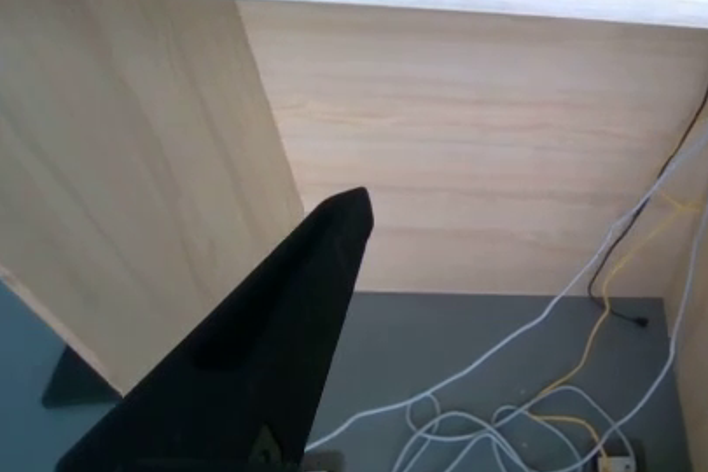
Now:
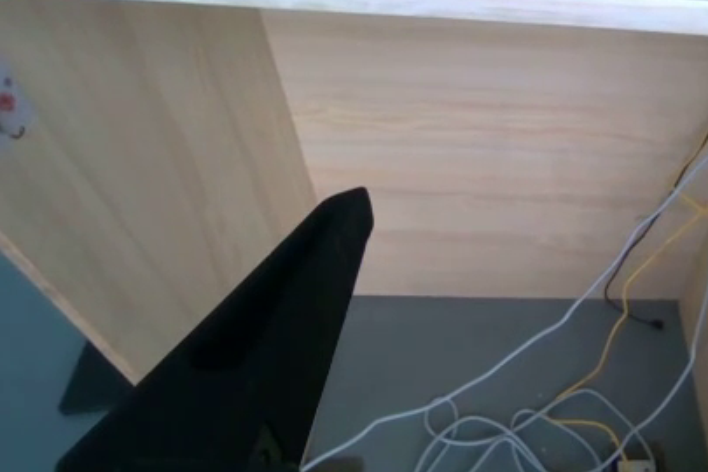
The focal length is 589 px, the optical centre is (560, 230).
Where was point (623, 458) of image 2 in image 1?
[602, 455]
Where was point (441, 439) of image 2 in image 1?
[422, 434]
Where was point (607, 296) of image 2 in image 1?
[591, 293]
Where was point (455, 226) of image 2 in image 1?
[437, 222]
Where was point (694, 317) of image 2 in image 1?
[675, 314]
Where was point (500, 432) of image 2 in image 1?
[481, 428]
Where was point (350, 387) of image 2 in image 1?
[332, 381]
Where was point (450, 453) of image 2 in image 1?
[430, 448]
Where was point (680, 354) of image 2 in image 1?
[663, 351]
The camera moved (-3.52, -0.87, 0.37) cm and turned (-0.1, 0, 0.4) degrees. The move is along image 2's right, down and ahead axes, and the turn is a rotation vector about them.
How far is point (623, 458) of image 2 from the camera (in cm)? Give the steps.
Same point in image 1: (602, 455)
Lens distortion: small
Corrected for the turn = (602, 455) rotated by (0.1, 0, -0.4) degrees = (604, 454)
Parallax in x = 604 - 623 = -19 px
Pixels from centre = 604 - 560 = 44 px
Depth = (focal length * move right - pixels from centre * move ahead) / parallax = (589 * (-3.52) - 44 * 0.37) / (-19) = (-2073.28 - 16.28) / (-19) = -2089.56 / (-19) = 110.0 cm
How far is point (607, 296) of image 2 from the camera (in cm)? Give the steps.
Same point in image 1: (591, 293)
Lens distortion: small
Corrected for the turn = (591, 293) rotated by (0.1, 0, -0.4) degrees = (591, 292)
Parallax in x = 591 - 607 = -16 px
Pixels from centre = 591 - 560 = 31 px
Depth = (focal length * move right - pixels from centre * move ahead) / parallax = (589 * (-3.52) - 31 * 0.37) / (-16) = (-2073.28 - 11.47) / (-16) = -2084.75 / (-16) = 130.3 cm
